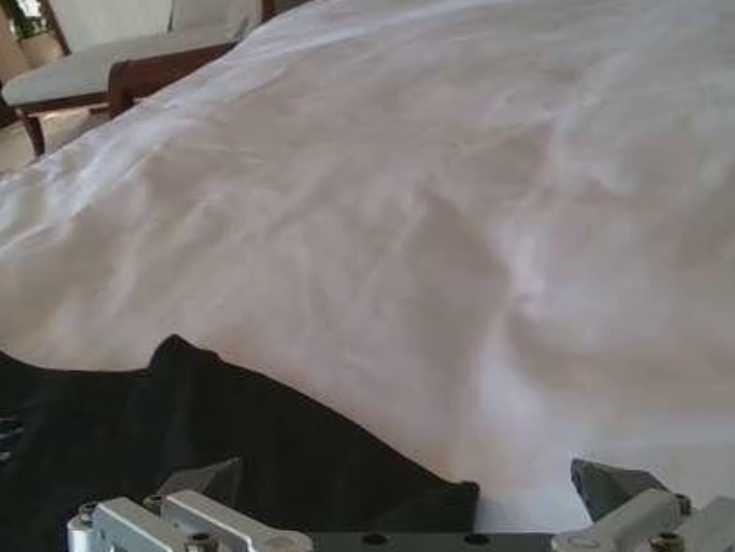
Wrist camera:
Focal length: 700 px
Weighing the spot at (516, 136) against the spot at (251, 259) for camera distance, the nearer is the spot at (251, 259).
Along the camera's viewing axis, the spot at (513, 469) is 10.1 inches out.
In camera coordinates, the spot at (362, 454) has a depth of 10.9 inches.
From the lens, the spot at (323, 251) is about 16.6 inches away.
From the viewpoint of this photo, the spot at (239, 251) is 17.8 inches away.
